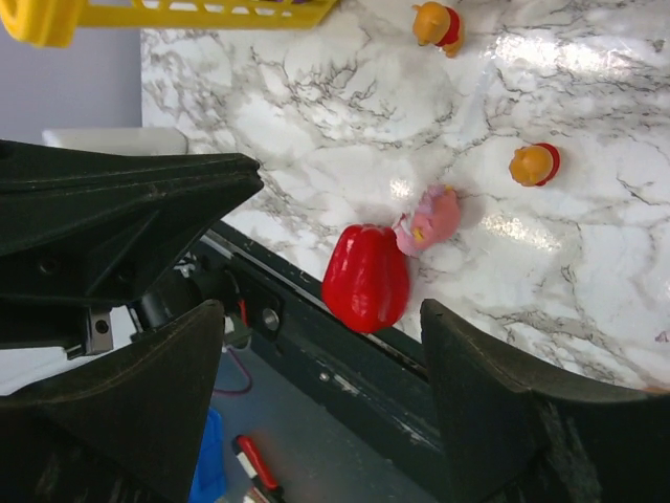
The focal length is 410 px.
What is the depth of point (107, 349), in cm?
16.8
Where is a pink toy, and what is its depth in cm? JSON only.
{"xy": [433, 222], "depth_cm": 30.9}
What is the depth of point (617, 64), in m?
0.253
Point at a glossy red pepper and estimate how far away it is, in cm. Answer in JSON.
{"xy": [366, 280], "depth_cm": 34.7}
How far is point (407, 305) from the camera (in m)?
0.398
